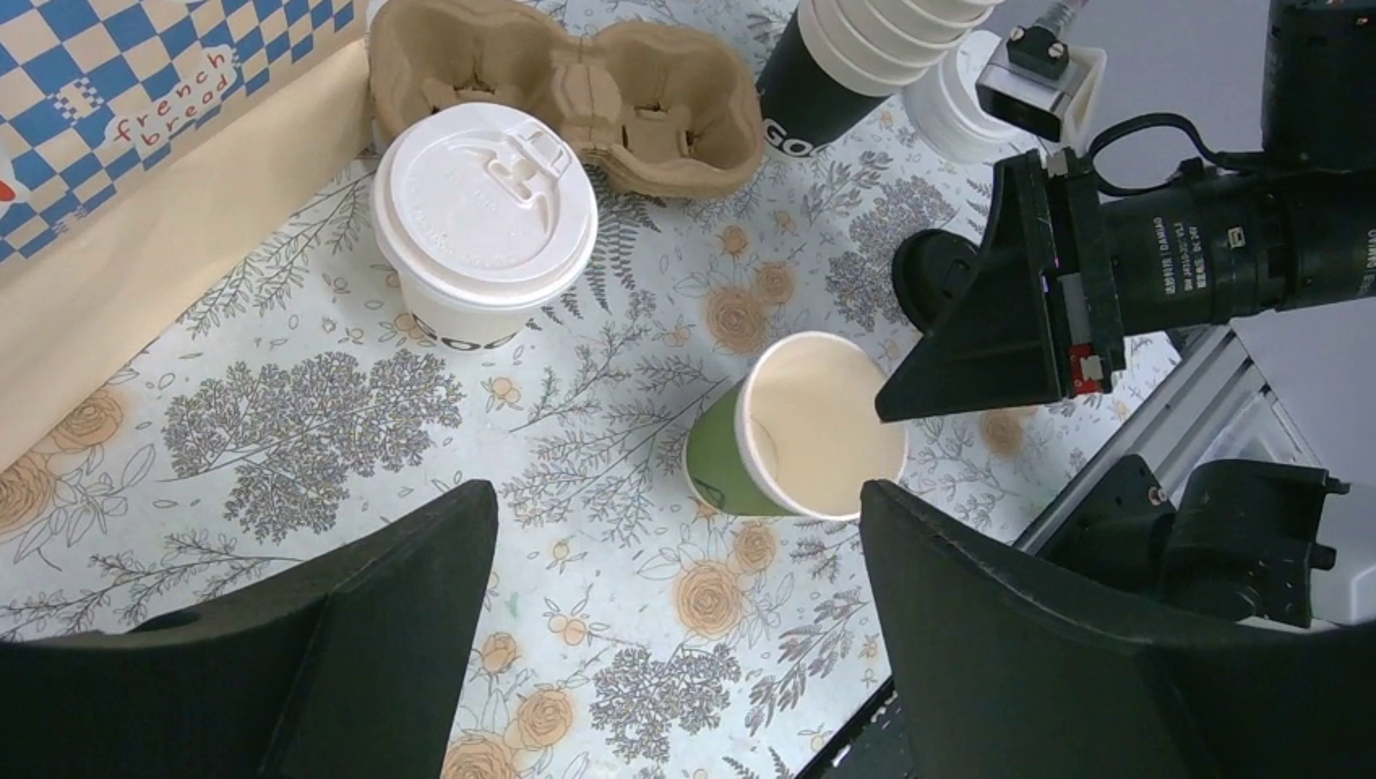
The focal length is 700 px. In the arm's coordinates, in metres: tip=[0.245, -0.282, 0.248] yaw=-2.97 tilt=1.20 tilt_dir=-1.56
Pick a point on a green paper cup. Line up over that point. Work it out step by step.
Green paper cup: at (802, 426)
Spot straight below the gripper: (509, 558)
Error right in the picture ≈ 0.135 m
Error up in the picture ≈ 0.067 m
Picture right, in the arm's axes = (cos(yaw), sin(yaw)) = (cos(-2.97), sin(-2.97)) = (-0.985, -0.171)
Picture up, in the arm's axes = (-sin(yaw), cos(yaw)) = (0.171, -0.985)
Move = error right × picture right + error up × picture up = 0.135 × (-0.985, -0.171) + 0.067 × (0.171, -0.985) = (-0.122, -0.089) m
New position = tip + move = (0.245, -0.282) + (-0.122, -0.089) = (0.123, -0.371) m
Distance to move = √((-0.122)² + (-0.089)²) = 0.151 m
Lined up before moving (within 0.02 m)? 0.151 ≥ 0.02, so no
